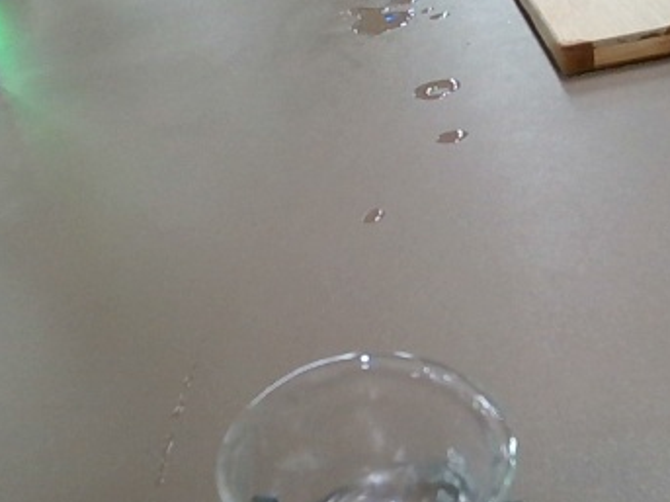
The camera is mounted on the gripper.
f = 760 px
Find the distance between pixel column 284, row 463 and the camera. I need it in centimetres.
I'd estimate 17.1 centimetres.
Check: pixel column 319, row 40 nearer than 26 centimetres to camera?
No.
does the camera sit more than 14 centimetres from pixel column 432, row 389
Yes.
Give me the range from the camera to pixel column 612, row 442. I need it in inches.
Roughly 7.2 inches.
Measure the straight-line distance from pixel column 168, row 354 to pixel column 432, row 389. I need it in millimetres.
Roughly 117 millimetres in a straight line.
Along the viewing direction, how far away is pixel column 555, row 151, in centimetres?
Approximately 31.8 centimetres.
